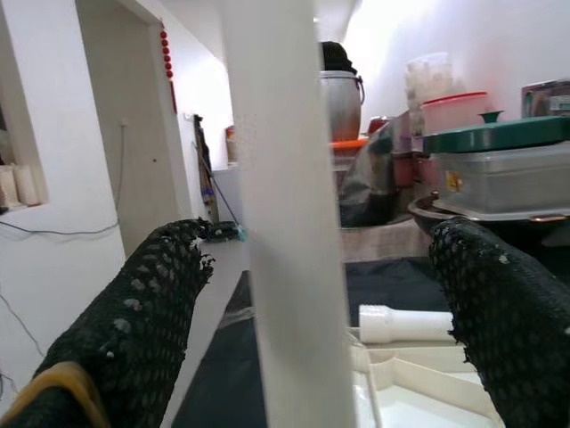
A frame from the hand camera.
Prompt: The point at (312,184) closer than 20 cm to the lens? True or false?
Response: true

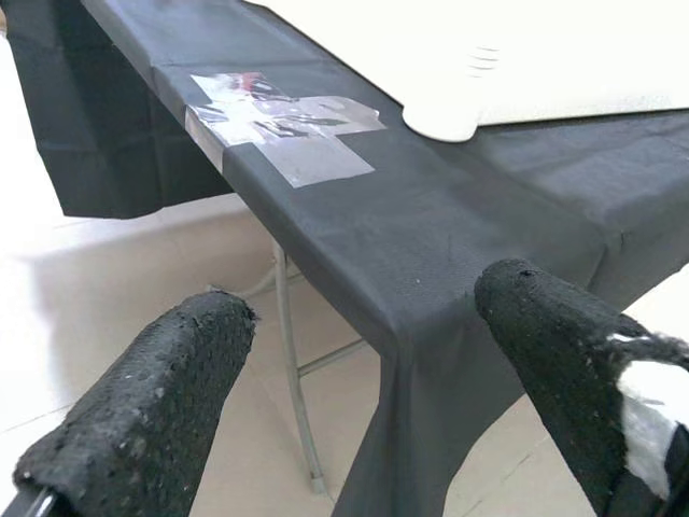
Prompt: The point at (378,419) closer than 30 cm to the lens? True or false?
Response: true

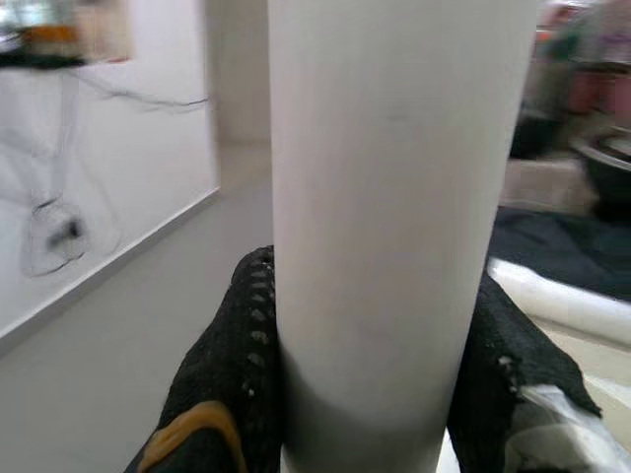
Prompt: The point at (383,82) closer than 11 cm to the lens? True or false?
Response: true

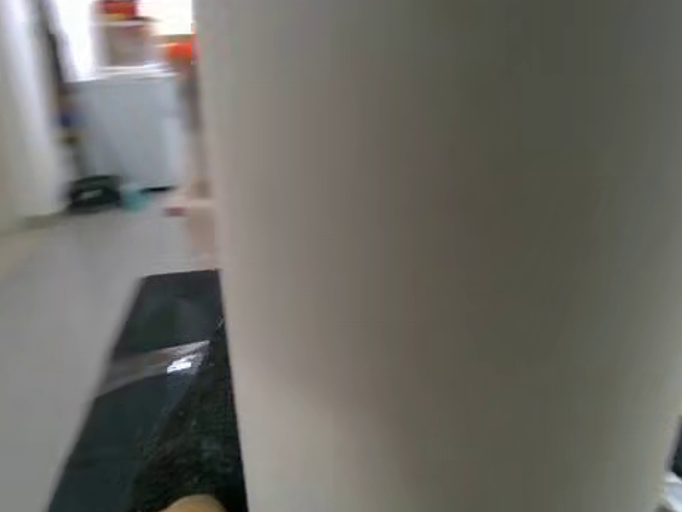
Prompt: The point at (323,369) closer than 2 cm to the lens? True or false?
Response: false

